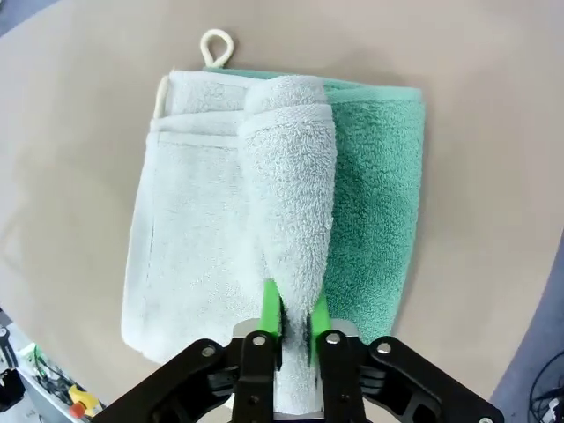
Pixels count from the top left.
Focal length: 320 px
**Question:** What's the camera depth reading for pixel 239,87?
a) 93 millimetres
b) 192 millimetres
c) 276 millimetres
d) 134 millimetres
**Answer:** b

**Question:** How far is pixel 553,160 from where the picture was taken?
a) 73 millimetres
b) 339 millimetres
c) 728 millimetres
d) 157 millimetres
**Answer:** d

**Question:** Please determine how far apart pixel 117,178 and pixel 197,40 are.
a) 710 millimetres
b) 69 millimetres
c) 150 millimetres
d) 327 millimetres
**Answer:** c

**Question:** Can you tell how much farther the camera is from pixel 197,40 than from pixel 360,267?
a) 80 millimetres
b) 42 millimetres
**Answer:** b

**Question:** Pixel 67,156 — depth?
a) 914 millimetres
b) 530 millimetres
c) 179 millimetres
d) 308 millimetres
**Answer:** d

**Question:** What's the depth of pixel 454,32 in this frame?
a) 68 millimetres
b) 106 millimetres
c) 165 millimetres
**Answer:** c

